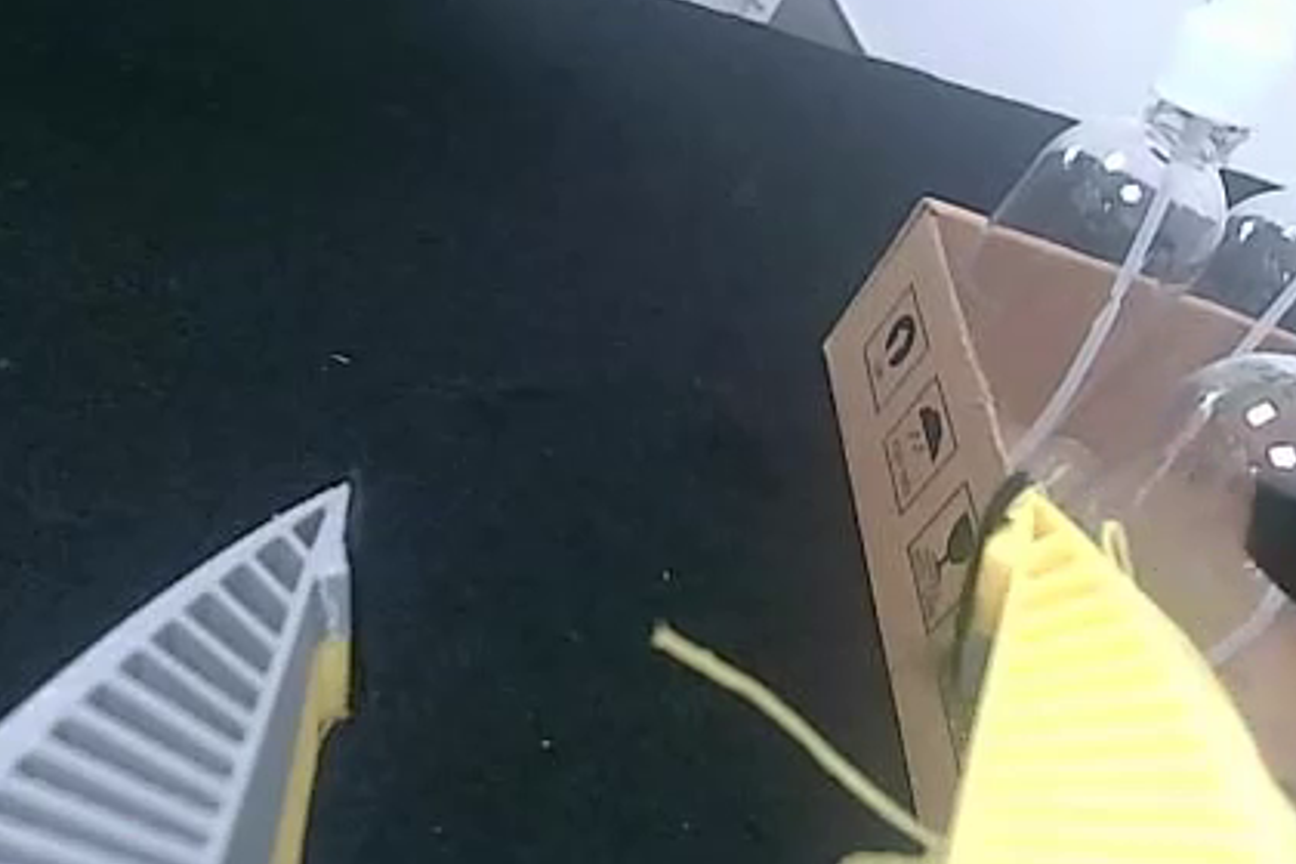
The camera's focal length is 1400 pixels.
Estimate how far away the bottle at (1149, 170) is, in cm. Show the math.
True size ≈ 3.6 cm
Edges: (1097, 124), (1220, 232)
Size in pixels = √((1220 − 1097)² + (232 − 124)²) = 164 px
Depth = focal length × true size / size in pixels = 1400 × 3.6 / 164 = 30.7 cm
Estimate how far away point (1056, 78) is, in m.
1.131
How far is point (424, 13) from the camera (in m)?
0.435
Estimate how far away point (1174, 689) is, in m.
0.101
